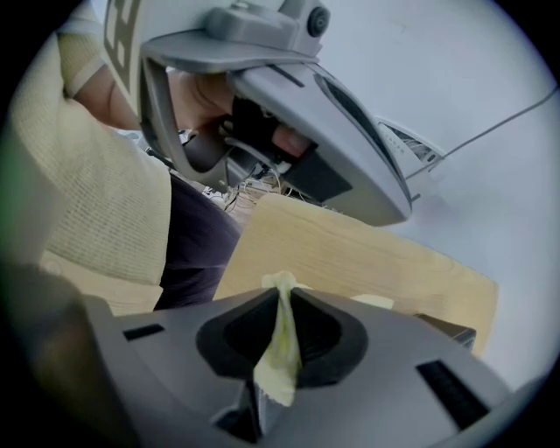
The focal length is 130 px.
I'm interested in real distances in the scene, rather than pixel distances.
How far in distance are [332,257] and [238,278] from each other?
5.38 inches

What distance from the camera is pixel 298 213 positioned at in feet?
0.64

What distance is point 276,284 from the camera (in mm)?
97

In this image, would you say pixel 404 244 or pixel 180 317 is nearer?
pixel 180 317

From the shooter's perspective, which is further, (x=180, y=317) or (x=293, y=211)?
(x=293, y=211)

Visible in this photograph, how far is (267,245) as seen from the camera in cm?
18.8

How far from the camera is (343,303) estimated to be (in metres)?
0.06

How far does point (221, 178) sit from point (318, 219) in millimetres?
138

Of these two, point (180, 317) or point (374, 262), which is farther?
point (374, 262)

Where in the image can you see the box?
(451, 332)

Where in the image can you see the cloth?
(281, 342)

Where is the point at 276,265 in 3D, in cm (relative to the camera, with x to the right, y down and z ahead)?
(-1.1, 5.9, 17.6)

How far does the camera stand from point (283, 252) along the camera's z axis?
181 mm

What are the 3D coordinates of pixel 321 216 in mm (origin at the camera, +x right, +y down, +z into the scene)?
(54, -9, 189)

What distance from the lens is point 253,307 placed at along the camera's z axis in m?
0.06

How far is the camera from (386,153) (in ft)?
0.25

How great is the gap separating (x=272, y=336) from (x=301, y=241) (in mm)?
123

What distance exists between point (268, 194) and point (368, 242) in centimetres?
17.2

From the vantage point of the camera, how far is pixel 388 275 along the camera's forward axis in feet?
0.48
